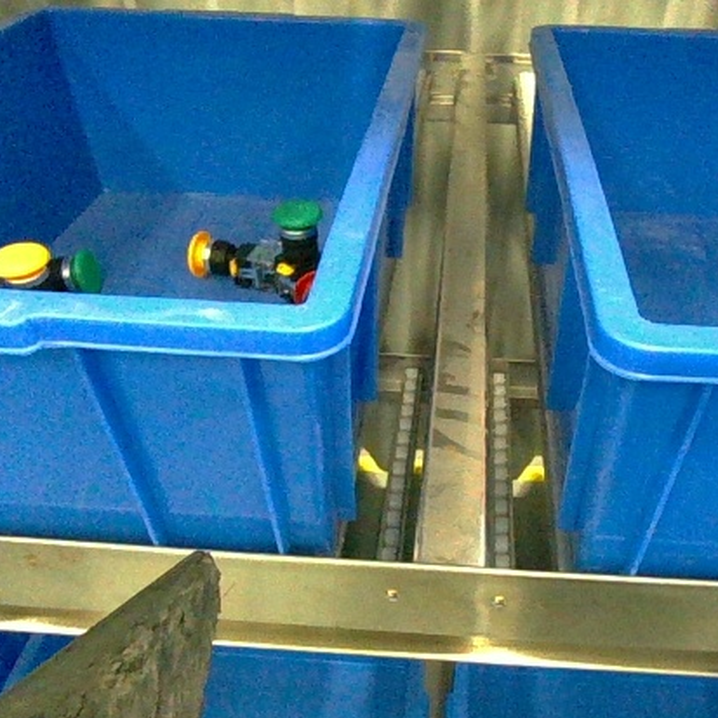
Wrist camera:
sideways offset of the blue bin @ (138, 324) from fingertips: left by 11.7 cm
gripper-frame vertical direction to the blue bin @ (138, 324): down
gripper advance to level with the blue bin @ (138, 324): 16.0 cm
